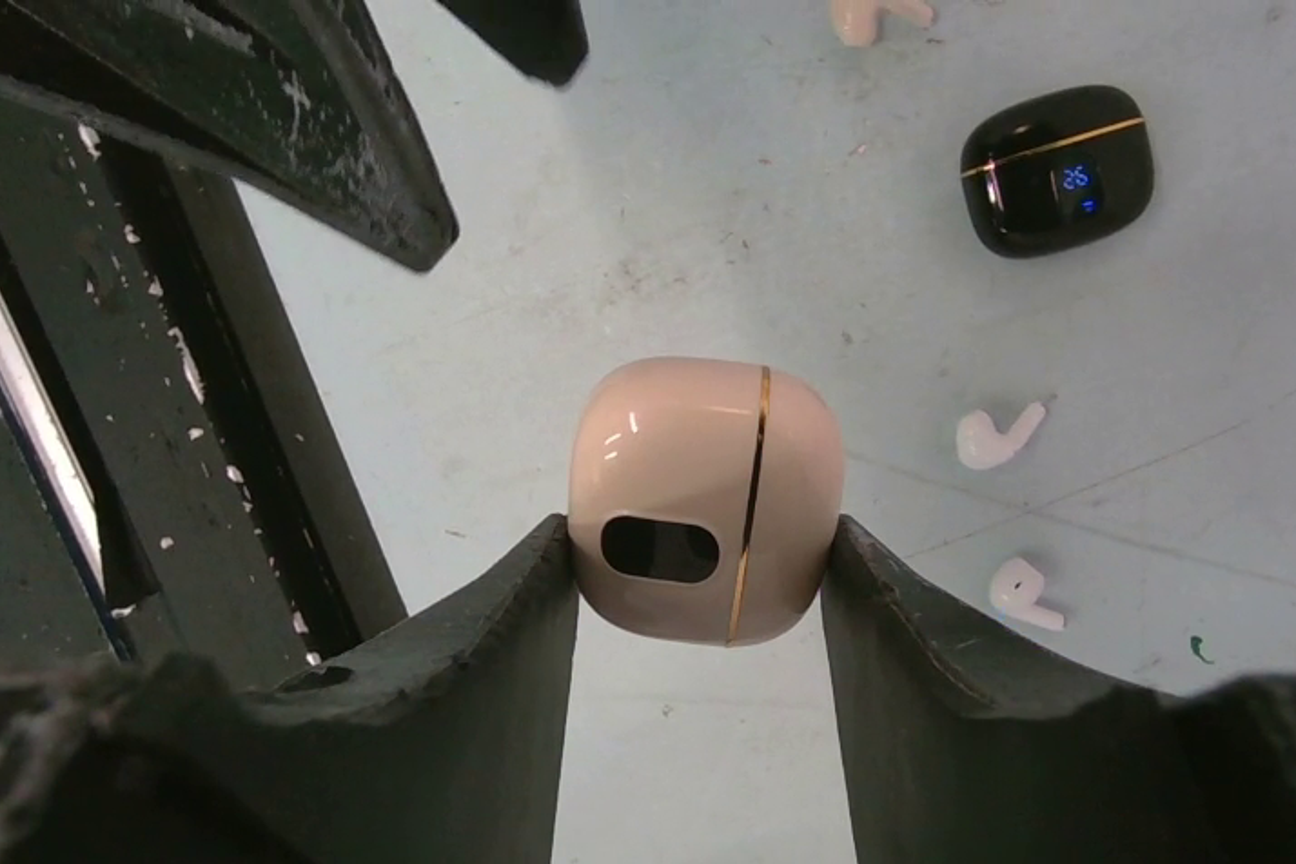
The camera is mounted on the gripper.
[request] To grasp the cream charging case, what opening width is needed?
[reply] Approx. 4.2 centimeters.
[request] Any idea how far the whitish earbud at (1021, 581) is from the cream charging case at (710, 461)?
[reply] Approx. 17.4 centimeters.
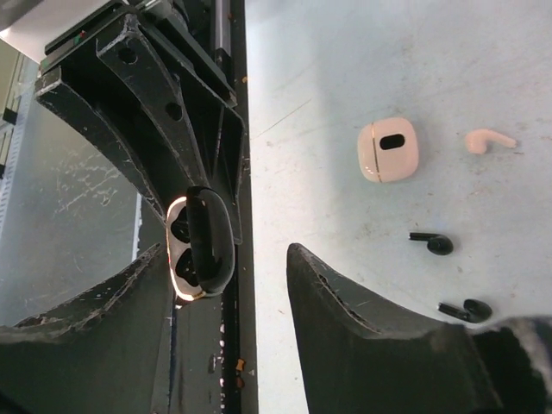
[request] To grasp the beige case, what opening width is needed?
[reply] Approx. 4.4 centimeters.
[request] Any idea how far the beige case at (385, 140) is from the earbud at (475, 314)?
[reply] Approx. 14.0 centimeters.
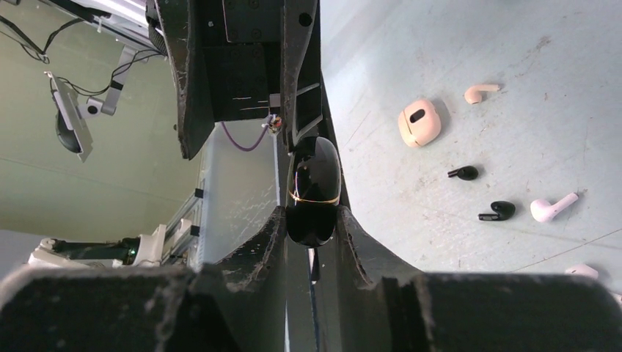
[request] Any idea how far the beige case at (419, 128) is from the earbud at (545, 210)?
[reply] Approx. 14.4 centimeters.
